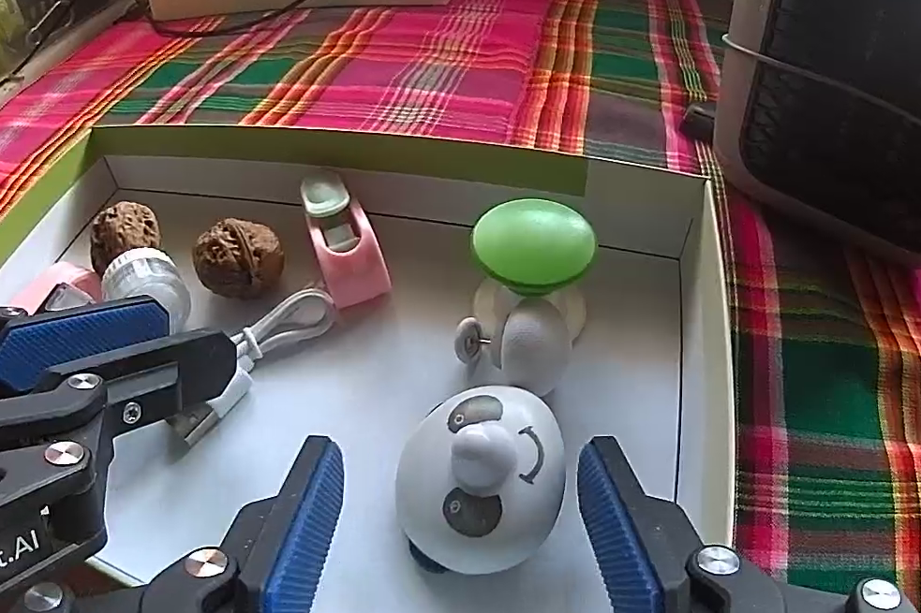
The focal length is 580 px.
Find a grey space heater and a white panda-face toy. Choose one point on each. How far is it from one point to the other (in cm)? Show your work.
Grey space heater: at (888, 35), depth ~ 12.8 cm
White panda-face toy: at (482, 465), depth ~ 11.7 cm
Gap across the image ~ 17.6 cm
Depth gap = 12.8 - 11.7 = 1.1 cm
Distance = sqrt(gap across the image**2 + depth gap**2) = sqrt(17.6**2 + 1.1**2) = 17.6 cm
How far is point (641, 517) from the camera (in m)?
0.087
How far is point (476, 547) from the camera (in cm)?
11.3
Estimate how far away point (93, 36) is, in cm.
41.1
